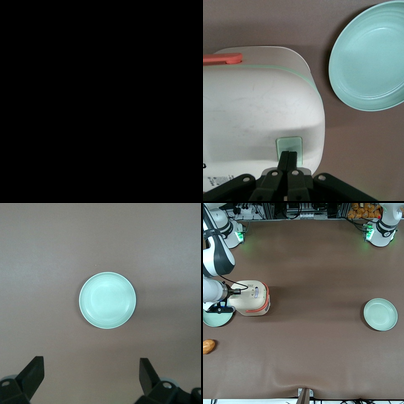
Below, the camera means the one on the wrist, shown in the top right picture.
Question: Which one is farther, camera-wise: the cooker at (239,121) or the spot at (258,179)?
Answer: The cooker at (239,121)

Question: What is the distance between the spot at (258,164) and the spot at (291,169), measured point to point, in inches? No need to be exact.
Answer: Around 3 in

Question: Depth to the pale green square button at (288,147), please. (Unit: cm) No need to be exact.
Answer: Around 16 cm

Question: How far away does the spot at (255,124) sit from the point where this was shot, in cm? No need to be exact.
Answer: Around 15 cm

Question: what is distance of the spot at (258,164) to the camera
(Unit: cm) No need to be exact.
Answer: Around 17 cm

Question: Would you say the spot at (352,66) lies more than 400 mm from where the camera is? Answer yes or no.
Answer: No

